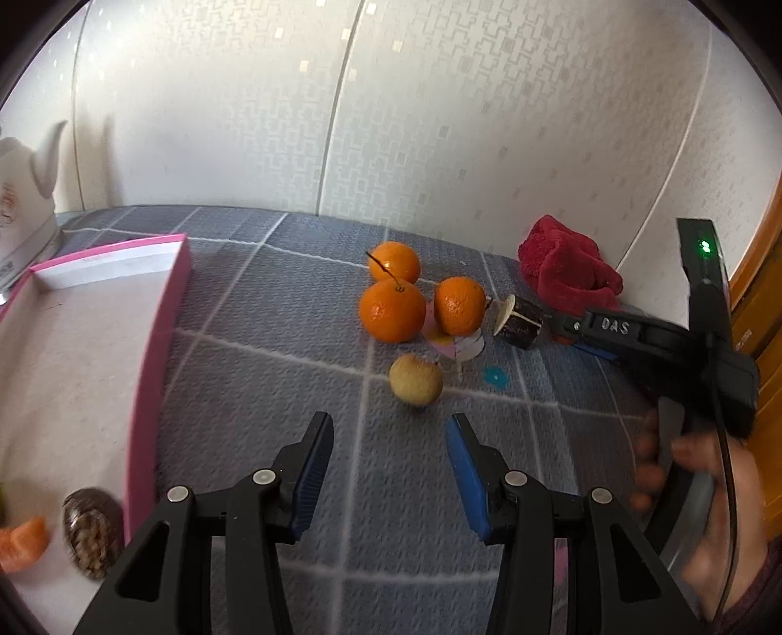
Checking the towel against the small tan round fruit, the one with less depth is the small tan round fruit.
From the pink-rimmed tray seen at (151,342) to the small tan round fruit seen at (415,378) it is 13.6 centimeters.
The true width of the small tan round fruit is 2.9 centimeters.
